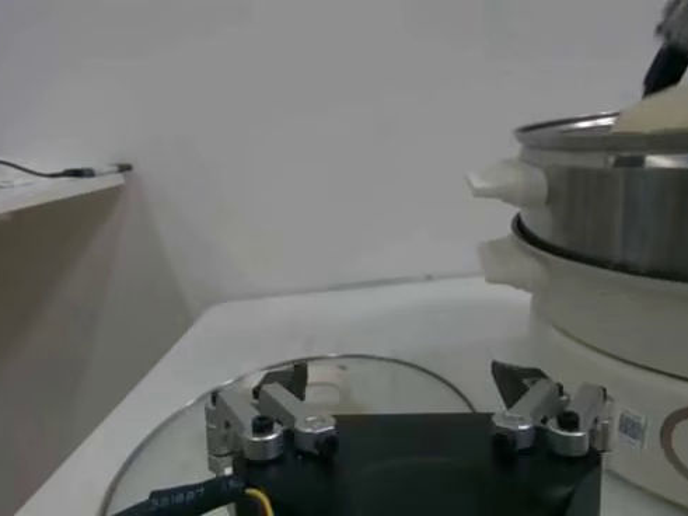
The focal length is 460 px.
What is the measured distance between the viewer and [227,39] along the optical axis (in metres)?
0.613

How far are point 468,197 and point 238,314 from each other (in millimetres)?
363

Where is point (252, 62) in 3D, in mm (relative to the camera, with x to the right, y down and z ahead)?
(-119, -258, 618)

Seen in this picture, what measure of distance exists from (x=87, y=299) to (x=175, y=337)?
146mm

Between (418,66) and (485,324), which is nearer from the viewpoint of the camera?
(485,324)

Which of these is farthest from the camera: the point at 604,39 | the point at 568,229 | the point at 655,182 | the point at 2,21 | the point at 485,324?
the point at 2,21

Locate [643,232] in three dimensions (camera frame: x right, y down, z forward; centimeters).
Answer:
(15.1, -1.3, 22.0)

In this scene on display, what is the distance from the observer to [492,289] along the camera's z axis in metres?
0.614

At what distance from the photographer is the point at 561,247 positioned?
0.902ft

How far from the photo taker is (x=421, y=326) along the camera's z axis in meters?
0.544

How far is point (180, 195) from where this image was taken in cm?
68.1

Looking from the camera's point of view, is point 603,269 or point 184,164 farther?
point 184,164

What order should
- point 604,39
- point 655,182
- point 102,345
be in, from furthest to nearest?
point 102,345
point 604,39
point 655,182

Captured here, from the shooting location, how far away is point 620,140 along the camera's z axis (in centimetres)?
21.8

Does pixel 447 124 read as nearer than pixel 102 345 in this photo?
Yes

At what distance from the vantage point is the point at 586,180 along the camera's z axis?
9.58 inches

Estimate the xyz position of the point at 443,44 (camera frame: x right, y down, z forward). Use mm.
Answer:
(130, -276, 589)

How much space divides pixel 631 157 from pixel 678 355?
4.18 inches

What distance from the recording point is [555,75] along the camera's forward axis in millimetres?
586

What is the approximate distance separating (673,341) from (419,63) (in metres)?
0.483

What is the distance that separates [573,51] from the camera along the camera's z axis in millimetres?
575

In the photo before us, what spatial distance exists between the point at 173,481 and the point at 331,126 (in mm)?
461

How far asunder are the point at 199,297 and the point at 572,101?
60.6 cm
